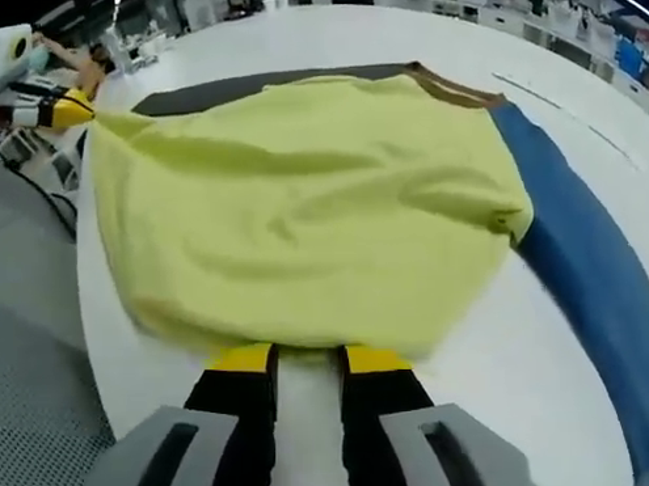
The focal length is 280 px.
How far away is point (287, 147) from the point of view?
19.5 cm

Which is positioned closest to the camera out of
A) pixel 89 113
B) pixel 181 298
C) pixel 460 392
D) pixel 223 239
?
pixel 460 392

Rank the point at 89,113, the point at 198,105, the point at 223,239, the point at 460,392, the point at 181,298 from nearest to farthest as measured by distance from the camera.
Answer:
the point at 460,392
the point at 181,298
the point at 223,239
the point at 89,113
the point at 198,105

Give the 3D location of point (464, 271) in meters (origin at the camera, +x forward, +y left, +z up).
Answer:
(0.138, -0.076, -0.017)

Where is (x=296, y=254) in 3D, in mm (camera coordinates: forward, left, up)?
(159, 16, -7)

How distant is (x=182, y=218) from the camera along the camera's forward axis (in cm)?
17.0

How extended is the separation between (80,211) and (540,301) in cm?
41.4

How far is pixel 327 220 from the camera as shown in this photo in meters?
0.172

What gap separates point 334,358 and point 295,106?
0.214 metres

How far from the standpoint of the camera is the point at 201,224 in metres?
0.169

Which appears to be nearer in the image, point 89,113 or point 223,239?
point 223,239

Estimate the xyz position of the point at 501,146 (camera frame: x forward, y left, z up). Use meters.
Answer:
(0.201, -0.160, 0.083)

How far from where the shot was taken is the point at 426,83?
0.269 m

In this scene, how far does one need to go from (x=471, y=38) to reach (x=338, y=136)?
0.602 metres

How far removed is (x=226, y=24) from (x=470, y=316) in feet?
5.064

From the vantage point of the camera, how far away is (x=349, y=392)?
0.082 metres

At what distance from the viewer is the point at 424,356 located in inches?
4.70

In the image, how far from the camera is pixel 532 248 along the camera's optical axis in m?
0.142

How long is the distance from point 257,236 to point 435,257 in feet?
0.344

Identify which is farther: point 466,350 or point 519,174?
point 519,174

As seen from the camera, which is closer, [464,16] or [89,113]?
[89,113]

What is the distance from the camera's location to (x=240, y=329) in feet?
0.419

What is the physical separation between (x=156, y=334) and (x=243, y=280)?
65mm
